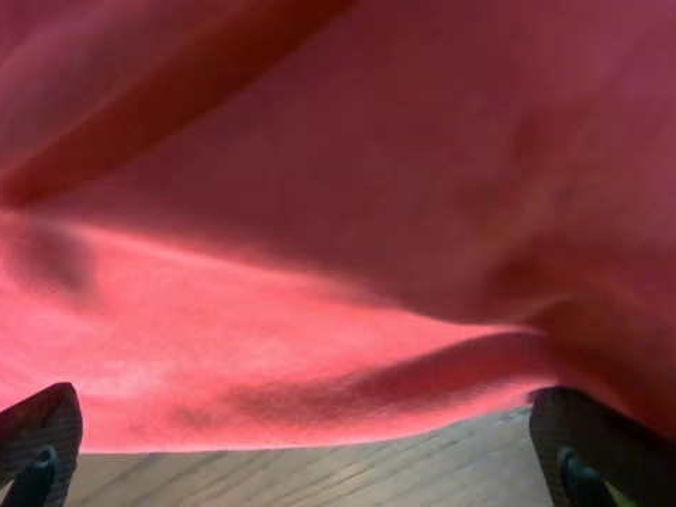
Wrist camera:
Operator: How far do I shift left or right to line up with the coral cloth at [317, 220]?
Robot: 0.3 cm right
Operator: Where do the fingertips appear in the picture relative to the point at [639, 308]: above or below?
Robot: below
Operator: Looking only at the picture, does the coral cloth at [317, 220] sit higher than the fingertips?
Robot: yes
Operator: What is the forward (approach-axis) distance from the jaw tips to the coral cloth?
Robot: 1.4 cm
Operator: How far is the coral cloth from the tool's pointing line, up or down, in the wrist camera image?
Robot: 3.9 cm up
